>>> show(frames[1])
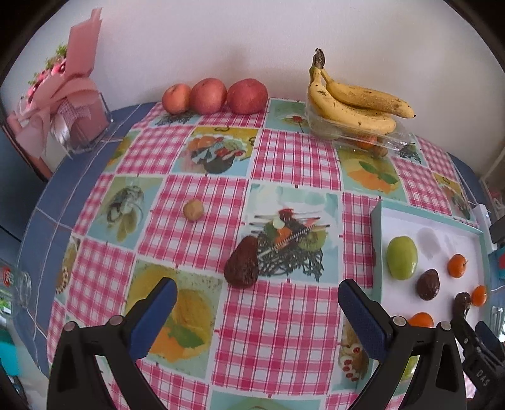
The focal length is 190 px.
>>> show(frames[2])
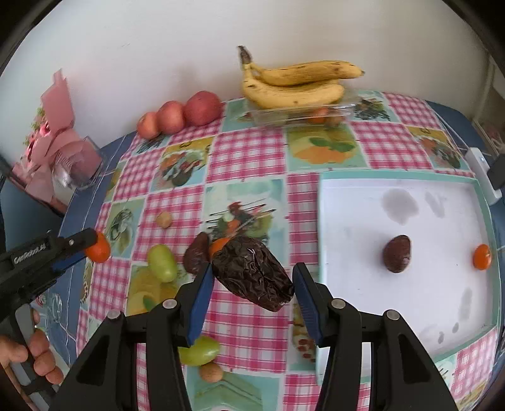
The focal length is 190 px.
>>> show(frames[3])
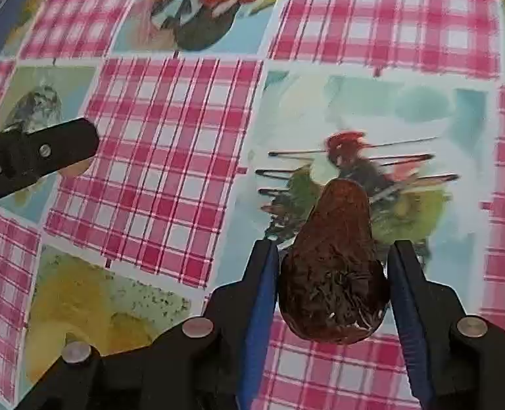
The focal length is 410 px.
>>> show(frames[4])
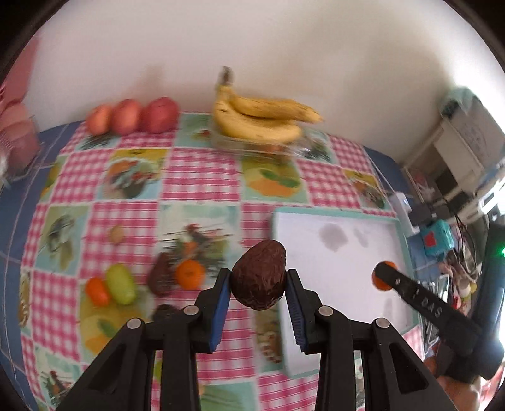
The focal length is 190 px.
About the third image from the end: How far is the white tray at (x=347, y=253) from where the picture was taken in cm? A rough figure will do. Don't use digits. nineteen centimetres
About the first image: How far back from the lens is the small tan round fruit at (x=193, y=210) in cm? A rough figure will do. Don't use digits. twenty-one centimetres
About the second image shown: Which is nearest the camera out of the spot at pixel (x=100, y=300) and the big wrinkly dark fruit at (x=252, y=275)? the big wrinkly dark fruit at (x=252, y=275)
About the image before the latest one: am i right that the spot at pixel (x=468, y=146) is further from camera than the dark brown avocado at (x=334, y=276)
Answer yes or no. yes
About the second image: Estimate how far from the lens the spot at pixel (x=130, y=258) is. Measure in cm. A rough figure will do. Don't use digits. twenty-seven centimetres
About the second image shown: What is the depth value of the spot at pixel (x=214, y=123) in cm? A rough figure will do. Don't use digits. thirty-seven centimetres
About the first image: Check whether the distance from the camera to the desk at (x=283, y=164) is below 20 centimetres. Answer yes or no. no
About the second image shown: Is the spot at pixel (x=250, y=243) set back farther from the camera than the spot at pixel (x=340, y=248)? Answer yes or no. no
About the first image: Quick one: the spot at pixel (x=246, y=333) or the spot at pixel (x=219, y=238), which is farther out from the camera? the spot at pixel (x=219, y=238)
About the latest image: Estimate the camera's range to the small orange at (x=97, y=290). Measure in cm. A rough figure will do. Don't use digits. sixteen centimetres
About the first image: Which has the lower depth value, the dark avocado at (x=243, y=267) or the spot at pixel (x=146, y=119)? the dark avocado at (x=243, y=267)
